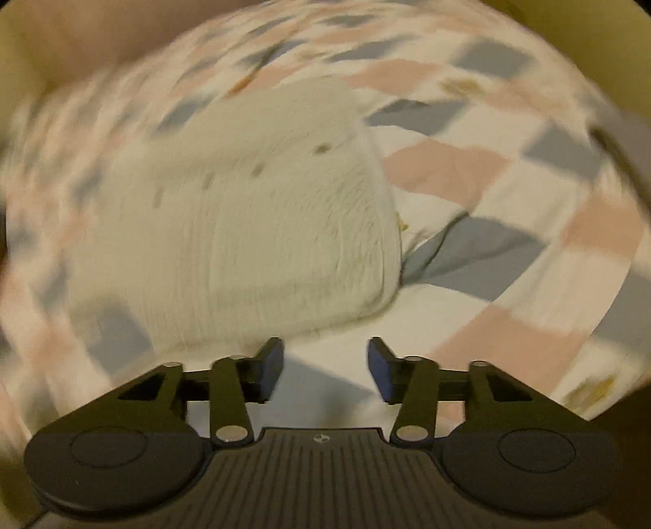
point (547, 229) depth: 31.5 cm.
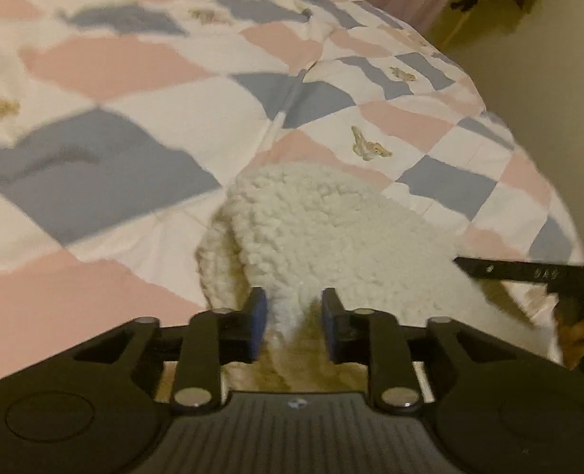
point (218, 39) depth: 39.4 cm.
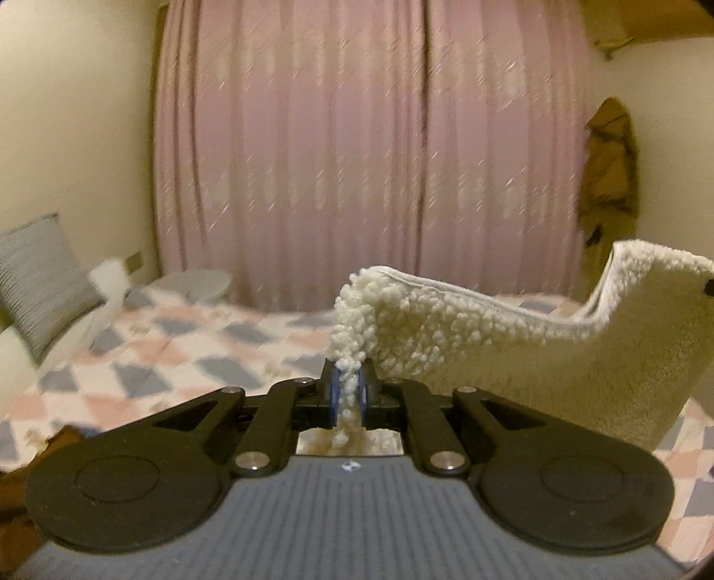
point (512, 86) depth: 144.5 cm.
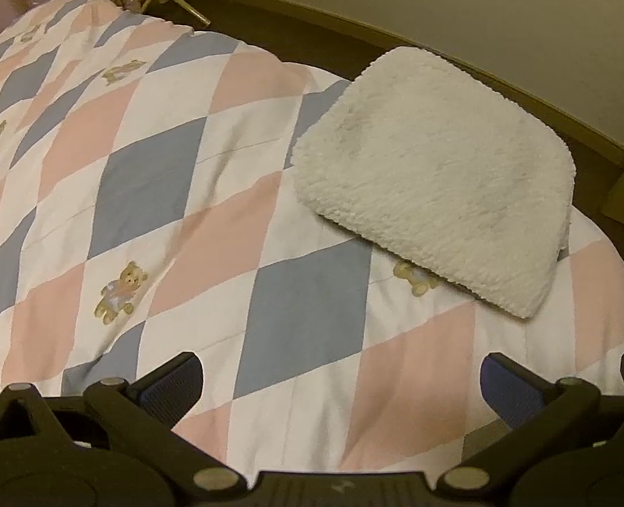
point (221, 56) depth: 59.0 cm.
